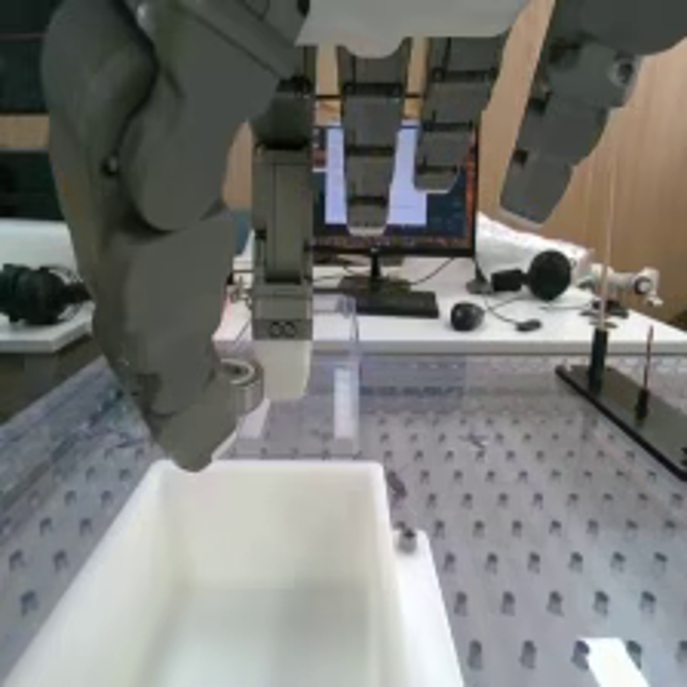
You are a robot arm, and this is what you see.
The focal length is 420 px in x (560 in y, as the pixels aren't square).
How much extra distance from the camera does point (648, 102) have compared with point (32, 253)?
(A) 3.44m
(B) 1.08m
(C) 1.59m
(D) 2.34m
-> C
Estimate how far from the lens point (596, 486) is.
(A) 0.30m
(B) 0.48m
-> A
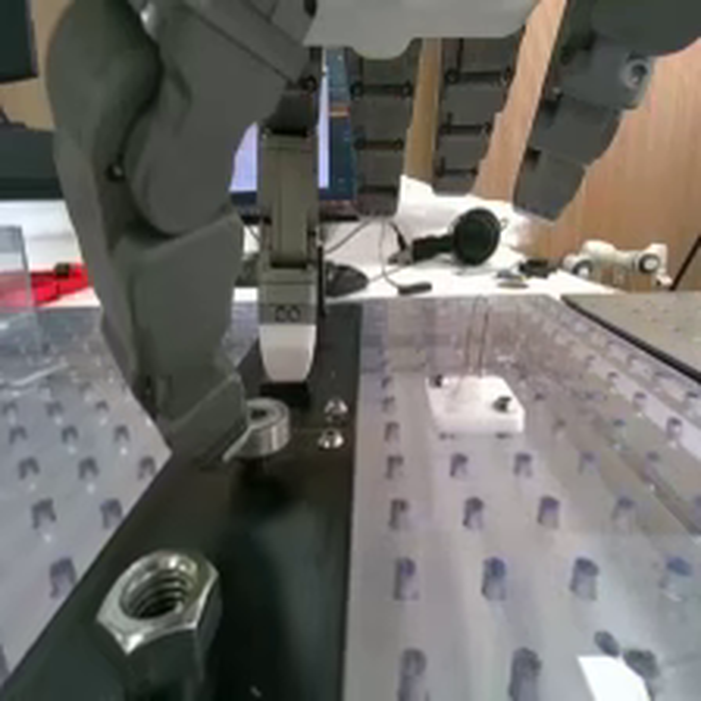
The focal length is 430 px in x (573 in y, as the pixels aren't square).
How much extra distance from the camera does point (680, 480) have compared with the big hex nut near (158, 599)?
(A) 0.03m
(B) 0.07m
-> B
Estimate how far from the lens the bearing near (270, 427) is.
(A) 0.07m
(B) 0.14m
(C) 0.27m
-> B
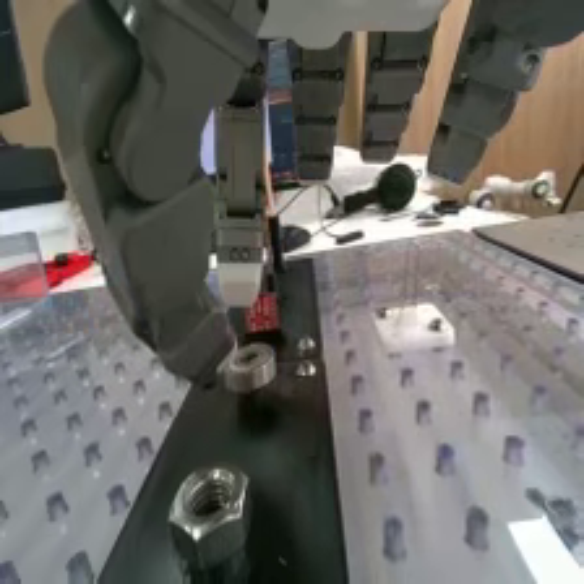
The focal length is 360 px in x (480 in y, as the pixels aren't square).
Estimate how far from the lens the black strip near (293, 449) is.
(A) 0.13m
(B) 0.04m
(C) 0.02m
(D) 0.07m
-> A
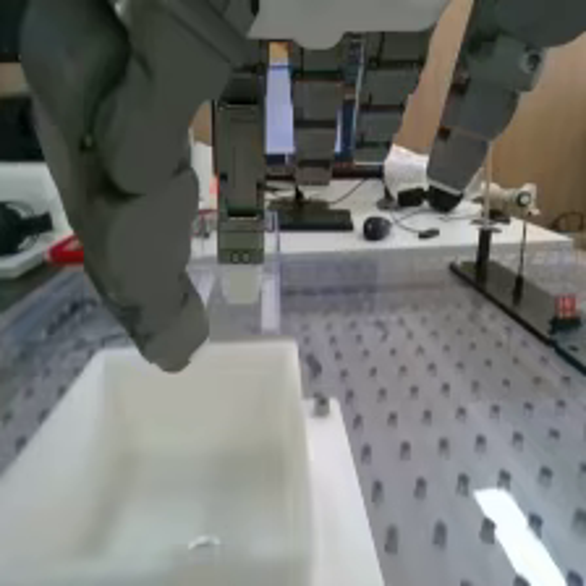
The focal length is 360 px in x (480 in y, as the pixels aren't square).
Estimate how far from the lens point (218, 330) is.
(A) 0.16m
(B) 0.35m
-> B
